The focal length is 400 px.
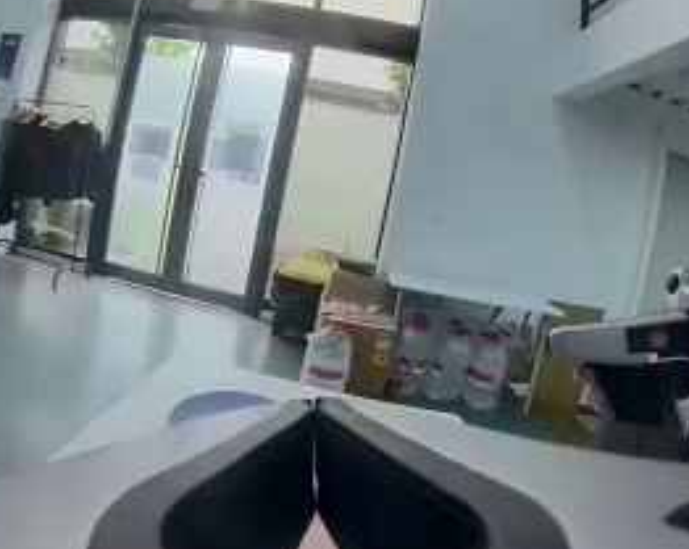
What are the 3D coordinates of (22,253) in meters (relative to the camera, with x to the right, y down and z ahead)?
(-3.201, -0.104, 3.258)

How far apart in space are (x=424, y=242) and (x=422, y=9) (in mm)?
2080

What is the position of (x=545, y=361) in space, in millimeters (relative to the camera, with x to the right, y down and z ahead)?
(1678, 757, 3214)

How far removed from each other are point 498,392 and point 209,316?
2.30m

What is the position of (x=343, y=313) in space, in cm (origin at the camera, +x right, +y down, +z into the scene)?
(-0.7, 25.4, 255.7)

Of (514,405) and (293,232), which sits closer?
(514,405)

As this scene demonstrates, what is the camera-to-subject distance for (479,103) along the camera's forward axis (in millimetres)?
2972

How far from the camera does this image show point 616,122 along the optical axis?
3.00 meters

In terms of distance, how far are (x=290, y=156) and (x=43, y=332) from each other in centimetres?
231.4

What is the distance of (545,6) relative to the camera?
9.221ft

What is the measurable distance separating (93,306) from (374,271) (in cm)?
220.3

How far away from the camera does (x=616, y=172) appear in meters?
3.08

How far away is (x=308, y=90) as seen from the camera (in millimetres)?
3178

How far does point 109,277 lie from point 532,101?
4.10 metres

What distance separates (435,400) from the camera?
2.71 meters

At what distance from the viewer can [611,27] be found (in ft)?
6.89

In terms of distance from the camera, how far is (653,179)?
10.167 ft

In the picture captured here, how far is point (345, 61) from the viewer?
123.73 inches

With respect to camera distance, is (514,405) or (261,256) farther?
(261,256)

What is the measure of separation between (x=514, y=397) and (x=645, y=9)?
279.8 centimetres
